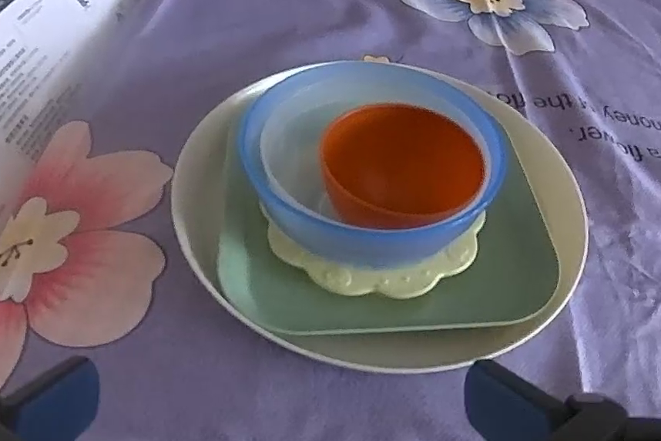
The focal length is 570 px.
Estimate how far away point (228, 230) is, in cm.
23.8
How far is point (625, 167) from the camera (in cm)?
28.3
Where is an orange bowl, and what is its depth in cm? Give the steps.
Location: (396, 183)
Edge pixels: (320, 165), (484, 165)
Size in the image = 484 − 320 = 164 px
Real size ≈ 6.6 cm
Distance = focal length × real size / size in the image = 570 × 6.6 / 164 = 22.9 cm
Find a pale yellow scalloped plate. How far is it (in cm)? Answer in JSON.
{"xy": [350, 280], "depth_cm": 22.0}
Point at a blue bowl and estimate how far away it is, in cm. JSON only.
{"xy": [319, 237], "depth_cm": 19.8}
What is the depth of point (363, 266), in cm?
20.9
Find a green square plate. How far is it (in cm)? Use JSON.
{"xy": [498, 284], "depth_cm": 22.2}
